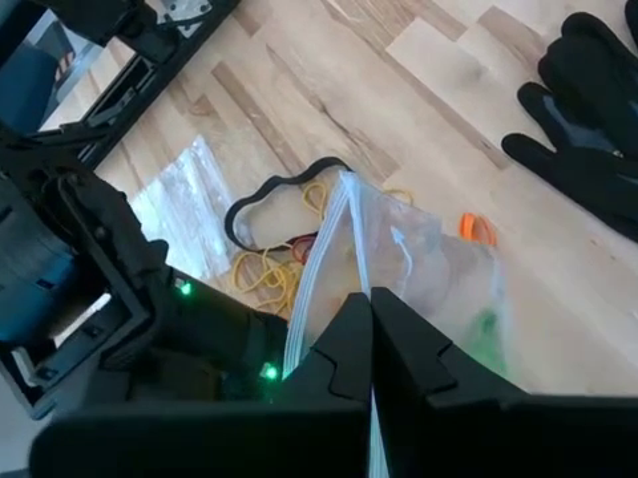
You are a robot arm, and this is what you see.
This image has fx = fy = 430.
For my depth test, please say which of the point at x=188, y=181 and the point at x=21, y=79 is the farther object. -> point at x=21, y=79
how far is it the point at x=68, y=375 to the point at x=188, y=181
Report lengths in centimetres. No need to be exact. -> 36
What's the distance between the point at x=153, y=75 and the point at x=157, y=177? Report lengths in centimetres. No need to be exact. -> 14
Depth estimate for the point at x=68, y=375, please. Report lengths in centimetres. No need to be exact. -> 17
Say which is more distant from the camera: the point at x=585, y=133 or the point at x=157, y=177. -> point at x=157, y=177
Now determine: the point at x=153, y=75 or the point at x=604, y=126, which is farther from the camera? -> point at x=153, y=75
dist the point at x=604, y=126 to the point at x=21, y=79? Report lengths in centimetres. No need to be exact. -> 107
